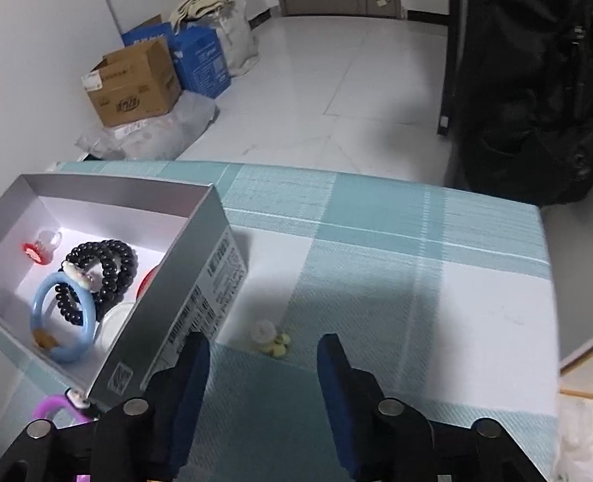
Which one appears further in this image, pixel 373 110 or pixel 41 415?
pixel 373 110

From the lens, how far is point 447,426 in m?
0.071

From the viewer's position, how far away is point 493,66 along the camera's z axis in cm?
25.7

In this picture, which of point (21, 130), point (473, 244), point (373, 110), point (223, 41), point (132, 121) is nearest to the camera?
point (473, 244)

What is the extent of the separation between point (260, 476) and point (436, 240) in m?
0.150

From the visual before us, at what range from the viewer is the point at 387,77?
1.233m

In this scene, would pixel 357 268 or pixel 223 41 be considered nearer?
pixel 357 268

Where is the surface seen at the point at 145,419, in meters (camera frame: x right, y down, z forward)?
(-0.035, 0.043, 0.066)

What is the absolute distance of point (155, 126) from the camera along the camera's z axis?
93.4 centimetres

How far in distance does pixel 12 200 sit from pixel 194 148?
0.910 metres

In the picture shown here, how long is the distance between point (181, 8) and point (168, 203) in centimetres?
137.9

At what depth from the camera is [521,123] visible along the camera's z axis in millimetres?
262

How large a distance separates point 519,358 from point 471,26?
37.8 centimetres

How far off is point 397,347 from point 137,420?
116 millimetres

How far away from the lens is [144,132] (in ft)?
3.015

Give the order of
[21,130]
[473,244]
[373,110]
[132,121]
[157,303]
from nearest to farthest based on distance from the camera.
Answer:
[157,303] → [473,244] → [21,130] → [132,121] → [373,110]

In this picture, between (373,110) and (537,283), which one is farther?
(373,110)

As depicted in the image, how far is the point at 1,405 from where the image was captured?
0.437 feet

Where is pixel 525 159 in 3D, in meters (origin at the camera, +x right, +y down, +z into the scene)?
(0.233, -0.084, 0.276)

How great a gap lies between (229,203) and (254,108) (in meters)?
1.049

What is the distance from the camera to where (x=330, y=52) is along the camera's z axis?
1.469 m

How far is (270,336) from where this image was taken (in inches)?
6.07

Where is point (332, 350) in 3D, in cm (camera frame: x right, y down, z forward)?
(1.2, 3.5, 10.3)
